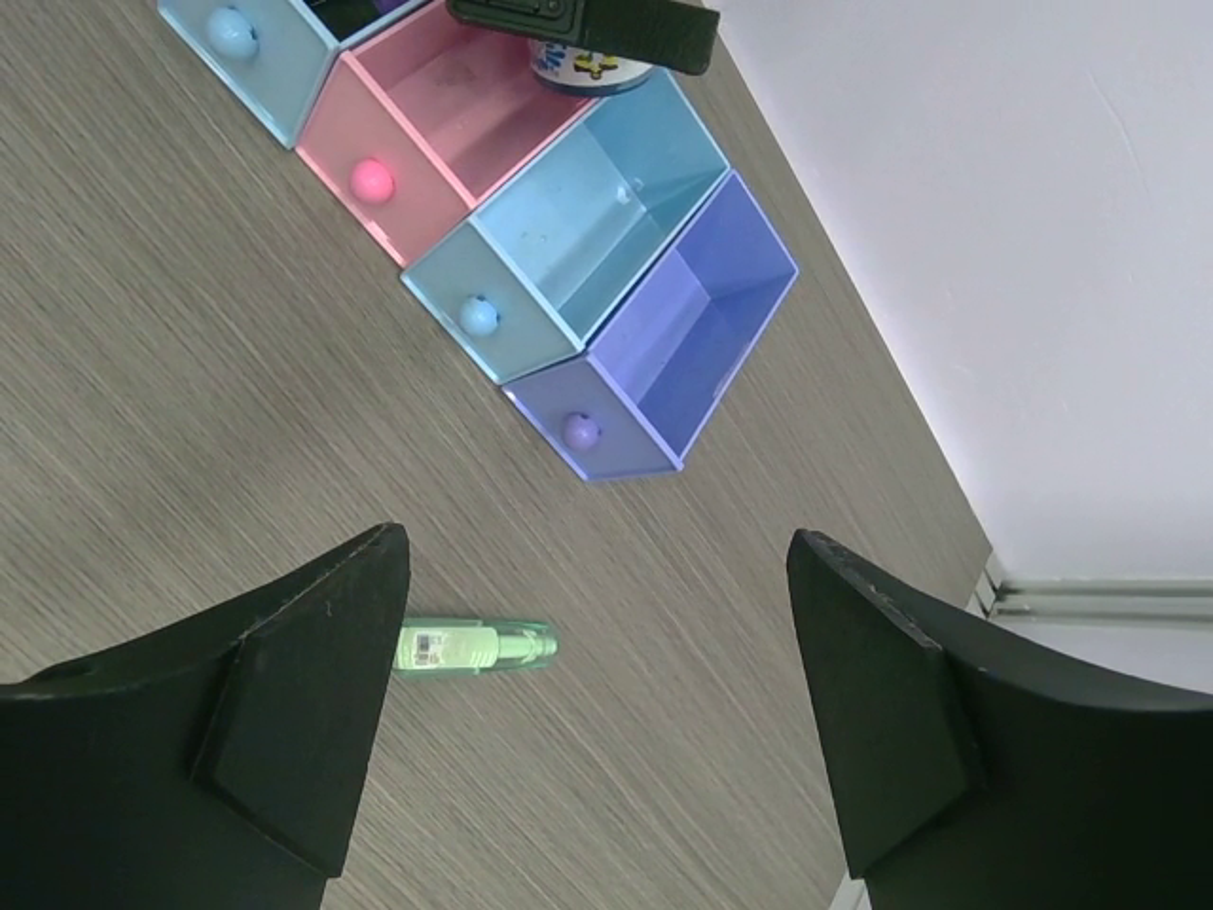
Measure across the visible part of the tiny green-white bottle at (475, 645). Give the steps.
Physical size: about 2.3 cm
Endpoints: (475, 672), (476, 621)
Size in the image = sqrt((476 - 475)^2 + (672 - 621)^2) = 51 px
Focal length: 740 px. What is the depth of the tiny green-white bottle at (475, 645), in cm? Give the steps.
Distance = focal length * physical size / size in the image = 740 * 2.3 / 51 = 33.4 cm
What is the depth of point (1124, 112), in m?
0.444
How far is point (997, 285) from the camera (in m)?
0.553
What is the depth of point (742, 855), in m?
0.447
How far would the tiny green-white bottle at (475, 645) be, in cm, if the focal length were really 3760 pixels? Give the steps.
Distance = focal length * physical size / size in the image = 3760 * 2.3 / 51 = 169.6 cm
